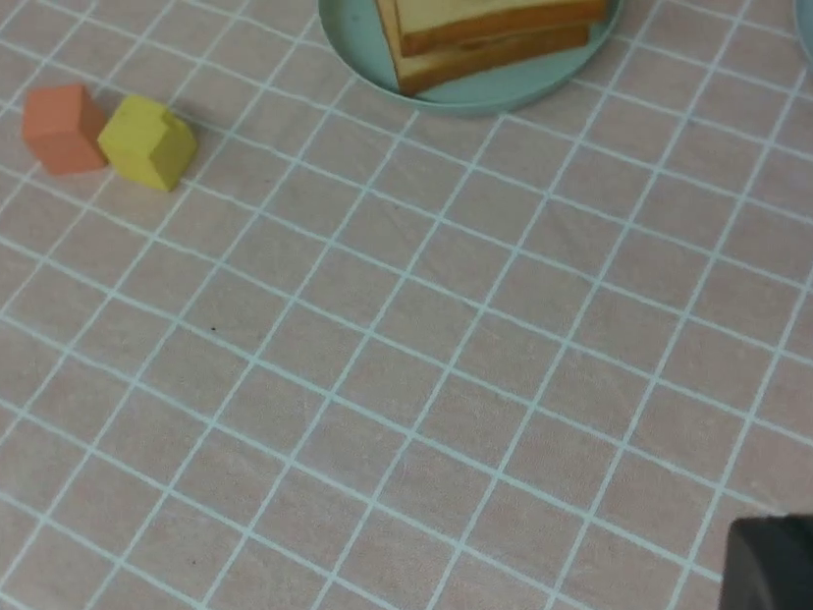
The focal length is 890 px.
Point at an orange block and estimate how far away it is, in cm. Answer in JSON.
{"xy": [62, 124], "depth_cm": 51.2}
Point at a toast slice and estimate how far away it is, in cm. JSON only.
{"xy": [428, 70], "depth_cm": 52.6}
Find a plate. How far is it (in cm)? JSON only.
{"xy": [507, 86], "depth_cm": 53.3}
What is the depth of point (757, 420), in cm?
43.3
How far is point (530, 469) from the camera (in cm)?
43.5
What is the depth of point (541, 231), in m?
0.49
